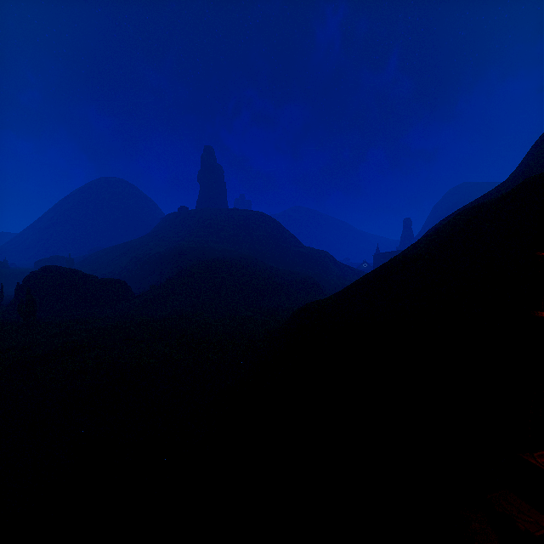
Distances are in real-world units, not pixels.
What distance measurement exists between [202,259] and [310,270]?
1045 inches

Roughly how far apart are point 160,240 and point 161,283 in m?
36.2

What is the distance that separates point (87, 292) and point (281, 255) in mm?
43536

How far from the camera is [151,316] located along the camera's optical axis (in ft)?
84.2

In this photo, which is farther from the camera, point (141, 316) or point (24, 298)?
point (24, 298)

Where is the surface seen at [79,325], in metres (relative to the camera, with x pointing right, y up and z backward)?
(-15.31, -4.22, -21.62)

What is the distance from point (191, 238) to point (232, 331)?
49.6m

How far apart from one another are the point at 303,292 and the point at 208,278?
15.3 metres

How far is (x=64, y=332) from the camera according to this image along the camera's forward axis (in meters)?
19.0

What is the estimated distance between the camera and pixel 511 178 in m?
29.3

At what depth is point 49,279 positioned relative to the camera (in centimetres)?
2984

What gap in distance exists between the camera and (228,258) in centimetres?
4875

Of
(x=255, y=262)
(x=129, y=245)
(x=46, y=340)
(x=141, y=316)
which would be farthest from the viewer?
(x=129, y=245)

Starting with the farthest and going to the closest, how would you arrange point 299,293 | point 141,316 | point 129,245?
1. point 129,245
2. point 299,293
3. point 141,316

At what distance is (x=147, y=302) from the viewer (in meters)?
31.9

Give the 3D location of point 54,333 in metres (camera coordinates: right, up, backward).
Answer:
(-14.65, -4.16, -18.34)

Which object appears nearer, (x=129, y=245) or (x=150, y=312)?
(x=150, y=312)

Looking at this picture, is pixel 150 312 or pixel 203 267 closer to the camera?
pixel 150 312

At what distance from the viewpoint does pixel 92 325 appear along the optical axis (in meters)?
21.3

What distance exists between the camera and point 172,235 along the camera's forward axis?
250ft

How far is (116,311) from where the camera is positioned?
29.0 metres

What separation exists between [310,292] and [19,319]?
117 feet

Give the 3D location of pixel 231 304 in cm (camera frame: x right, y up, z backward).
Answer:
(-482, -391, -3250)
